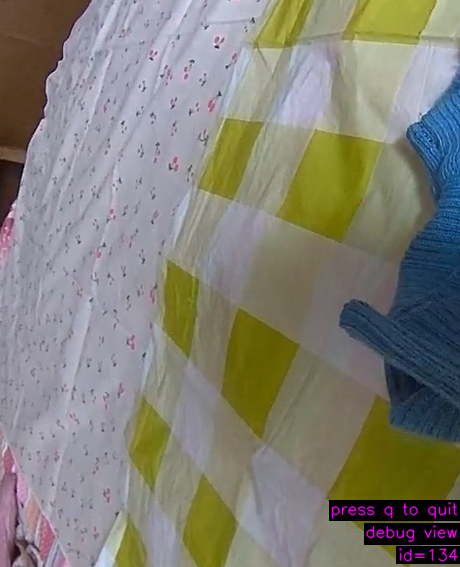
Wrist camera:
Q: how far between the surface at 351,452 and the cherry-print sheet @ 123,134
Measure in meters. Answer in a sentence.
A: The segment joining the surface at 351,452 and the cherry-print sheet @ 123,134 has a length of 0.471 m.
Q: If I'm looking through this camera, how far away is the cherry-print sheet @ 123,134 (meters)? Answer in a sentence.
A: In this image, the depth of the cherry-print sheet @ 123,134 is roughly 0.616 m.
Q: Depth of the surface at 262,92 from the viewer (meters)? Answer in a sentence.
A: The photo places the surface at 262,92 at a depth of 0.391 m.
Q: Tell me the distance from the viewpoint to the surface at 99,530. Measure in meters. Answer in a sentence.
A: The camera sees the surface at 99,530 at a depth of 0.522 m.
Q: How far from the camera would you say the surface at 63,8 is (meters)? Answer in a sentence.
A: From the viewpoint of this photo, the surface at 63,8 is 1.909 m away.
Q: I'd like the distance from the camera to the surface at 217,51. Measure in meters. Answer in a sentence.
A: In camera coordinates, the surface at 217,51 has a depth of 0.473 m.
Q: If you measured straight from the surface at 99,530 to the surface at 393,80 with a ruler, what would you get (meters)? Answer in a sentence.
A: From the surface at 99,530 to the surface at 393,80 it is 0.470 m.
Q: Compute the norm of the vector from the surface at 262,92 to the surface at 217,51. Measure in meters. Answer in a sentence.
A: The Euclidean distance from the surface at 262,92 to the surface at 217,51 measures 0.111 m.
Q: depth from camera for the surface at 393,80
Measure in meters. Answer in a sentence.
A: From where the picture was taken, the surface at 393,80 is about 0.282 m away.
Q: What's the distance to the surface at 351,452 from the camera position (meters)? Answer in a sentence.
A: The range from the camera to the surface at 351,452 is 0.253 m.
